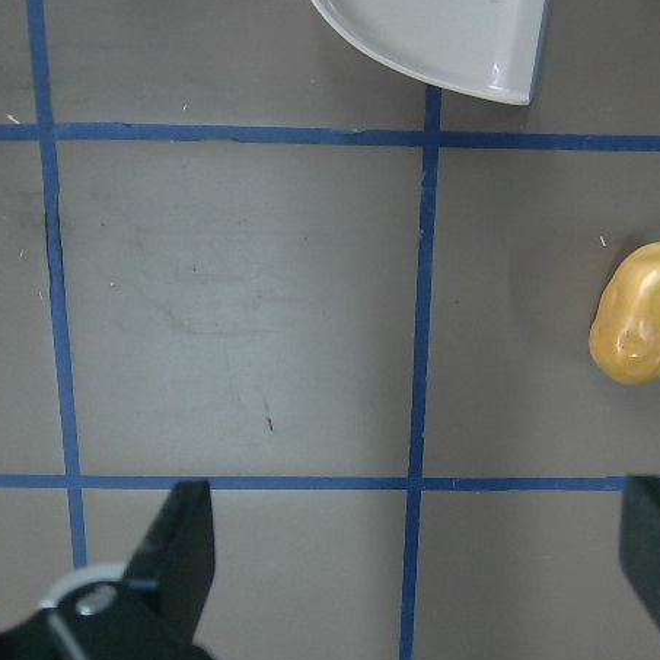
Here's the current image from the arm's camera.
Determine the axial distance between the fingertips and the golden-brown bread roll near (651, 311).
around 256 mm

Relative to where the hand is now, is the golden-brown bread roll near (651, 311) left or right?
right

